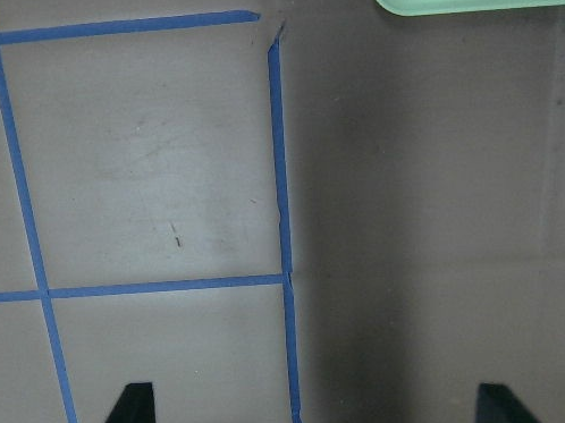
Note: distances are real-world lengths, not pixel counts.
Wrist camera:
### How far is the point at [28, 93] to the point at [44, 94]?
1.4 centimeters.

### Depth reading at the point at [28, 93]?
46.6 centimeters.

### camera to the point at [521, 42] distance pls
46.0 centimeters.

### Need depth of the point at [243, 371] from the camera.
54.7 centimeters.

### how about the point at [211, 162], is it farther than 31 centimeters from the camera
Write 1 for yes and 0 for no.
1

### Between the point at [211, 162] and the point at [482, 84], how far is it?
24.8 centimeters.

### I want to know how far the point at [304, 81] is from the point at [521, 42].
18.6 centimeters.

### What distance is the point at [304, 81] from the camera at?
46.7 centimeters.

